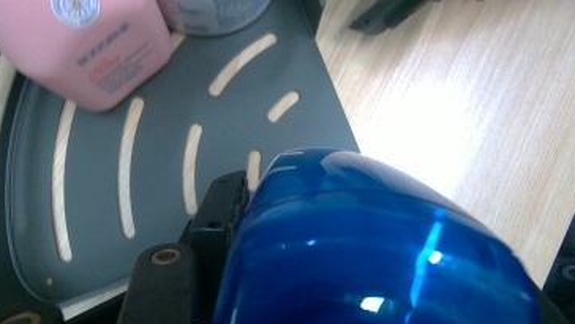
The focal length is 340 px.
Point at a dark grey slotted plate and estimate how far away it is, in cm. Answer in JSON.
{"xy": [288, 68], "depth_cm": 22.0}
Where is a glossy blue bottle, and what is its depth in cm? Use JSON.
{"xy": [376, 290], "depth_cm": 6.1}
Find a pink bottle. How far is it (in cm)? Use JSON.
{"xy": [87, 46], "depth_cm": 14.7}
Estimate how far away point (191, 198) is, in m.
0.212
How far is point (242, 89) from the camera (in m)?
0.218
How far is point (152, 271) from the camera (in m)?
0.075
